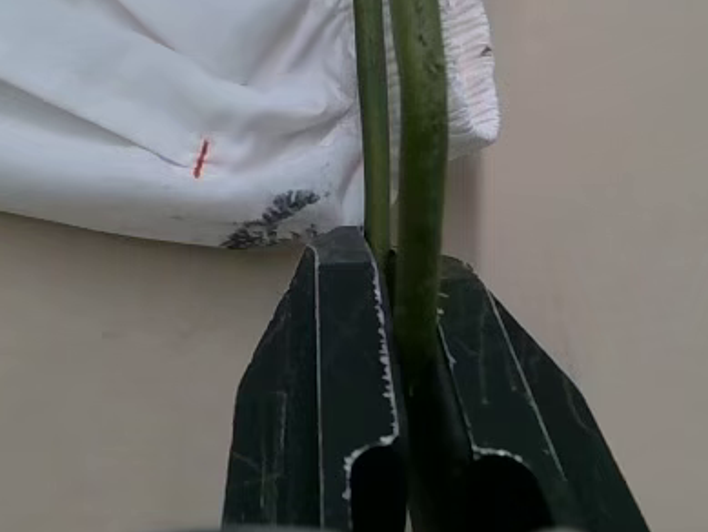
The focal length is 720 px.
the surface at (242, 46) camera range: 12.8 cm.
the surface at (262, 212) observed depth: 12.4 cm.
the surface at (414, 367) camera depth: 7.1 cm.
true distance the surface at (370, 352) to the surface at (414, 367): 0.7 cm.
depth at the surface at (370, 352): 6.6 cm.
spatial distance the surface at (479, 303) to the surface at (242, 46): 7.7 cm.
